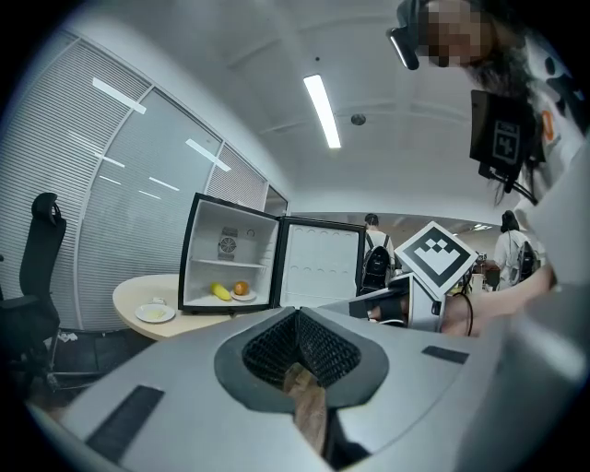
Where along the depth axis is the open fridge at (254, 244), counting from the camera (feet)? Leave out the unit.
2.7
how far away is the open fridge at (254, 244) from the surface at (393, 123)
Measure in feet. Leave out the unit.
10.1
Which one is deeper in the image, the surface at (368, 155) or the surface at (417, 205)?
surface at (368, 155)
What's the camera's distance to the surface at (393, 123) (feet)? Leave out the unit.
5.9
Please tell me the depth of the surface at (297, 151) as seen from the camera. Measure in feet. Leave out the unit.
9.8
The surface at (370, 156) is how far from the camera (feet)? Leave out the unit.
8.9
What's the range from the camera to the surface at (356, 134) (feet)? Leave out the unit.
7.5
